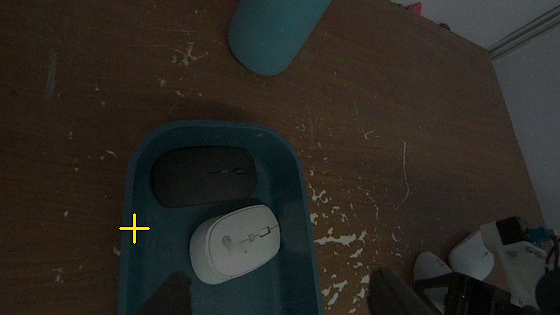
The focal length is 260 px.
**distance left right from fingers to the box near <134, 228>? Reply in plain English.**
The left-right offset of the box near <134, 228> with respect to the end effector is 113 millimetres left.

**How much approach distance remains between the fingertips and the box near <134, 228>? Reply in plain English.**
To be level with the box near <134, 228>, the gripper must still advance 94 millimetres.

